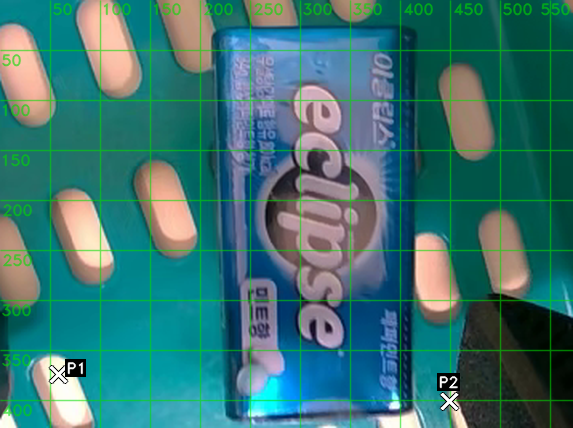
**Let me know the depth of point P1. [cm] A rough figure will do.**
14 cm

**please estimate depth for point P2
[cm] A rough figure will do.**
15 cm

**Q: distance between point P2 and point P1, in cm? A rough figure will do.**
9 cm

